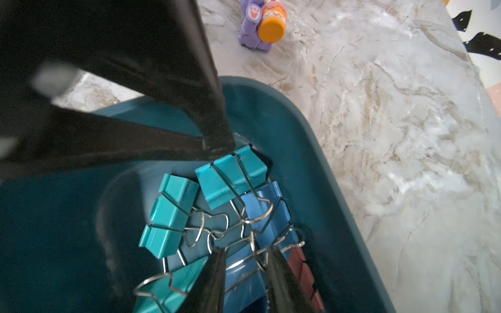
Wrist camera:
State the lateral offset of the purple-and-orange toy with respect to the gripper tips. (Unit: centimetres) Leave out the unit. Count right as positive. 1.1
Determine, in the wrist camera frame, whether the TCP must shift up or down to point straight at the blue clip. down
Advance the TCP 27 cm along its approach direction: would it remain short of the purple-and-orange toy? no
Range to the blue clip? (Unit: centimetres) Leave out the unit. 12.6
